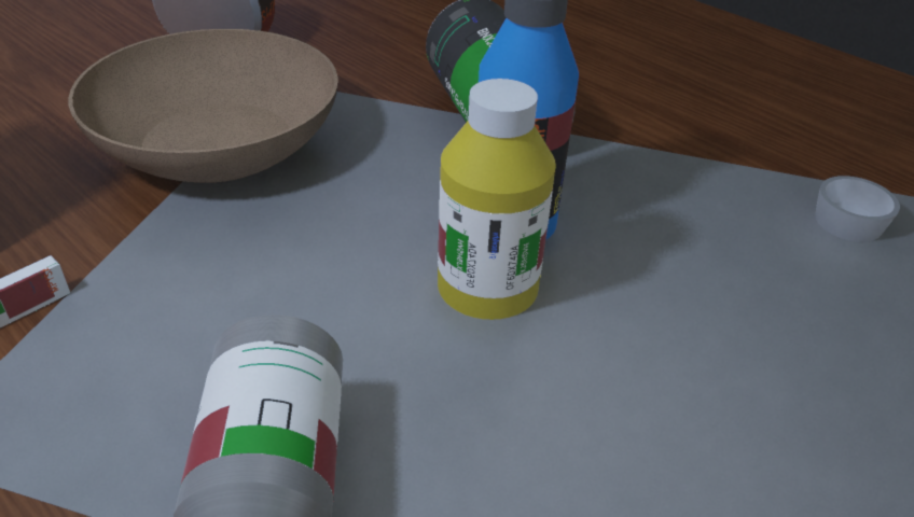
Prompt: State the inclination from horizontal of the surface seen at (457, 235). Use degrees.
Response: 90 degrees

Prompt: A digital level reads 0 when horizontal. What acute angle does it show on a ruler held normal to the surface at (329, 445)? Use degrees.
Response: 19 degrees

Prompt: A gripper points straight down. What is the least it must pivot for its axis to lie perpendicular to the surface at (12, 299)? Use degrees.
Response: 90 degrees

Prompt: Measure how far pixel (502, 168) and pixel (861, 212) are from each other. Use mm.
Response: 261 millimetres

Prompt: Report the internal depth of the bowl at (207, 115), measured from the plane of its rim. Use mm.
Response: 40 millimetres

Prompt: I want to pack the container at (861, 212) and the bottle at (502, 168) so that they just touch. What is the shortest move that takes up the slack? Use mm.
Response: 180 millimetres

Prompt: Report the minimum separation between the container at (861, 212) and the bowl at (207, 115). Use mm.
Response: 296 millimetres

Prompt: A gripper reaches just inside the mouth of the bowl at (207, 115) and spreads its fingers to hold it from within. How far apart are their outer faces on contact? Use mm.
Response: 155 millimetres

